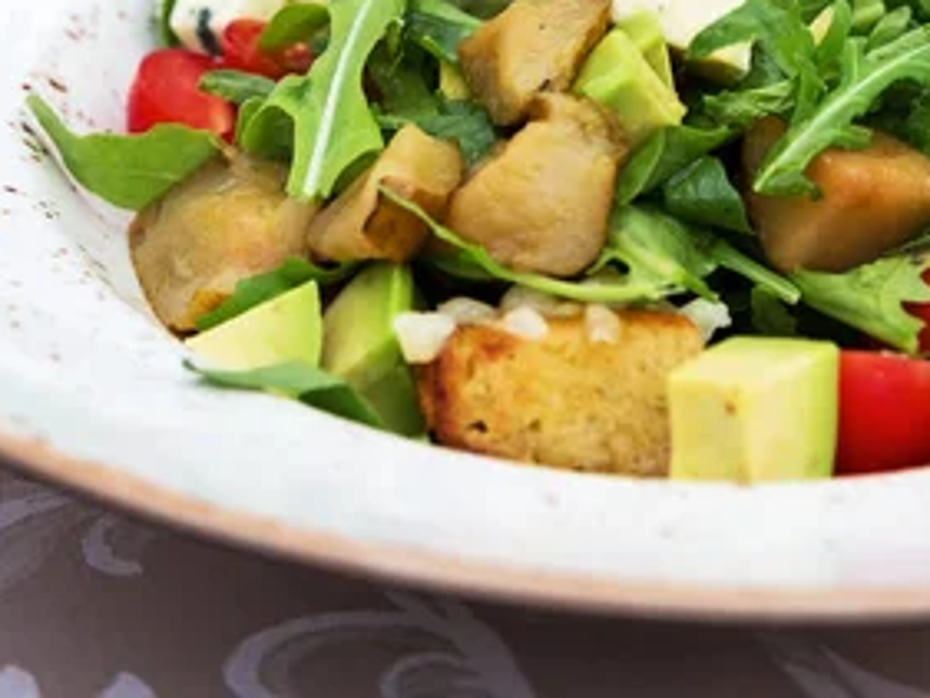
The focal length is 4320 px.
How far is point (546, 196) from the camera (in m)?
0.617
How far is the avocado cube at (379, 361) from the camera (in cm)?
60.4
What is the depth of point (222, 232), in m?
0.630
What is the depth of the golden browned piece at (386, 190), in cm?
61.7
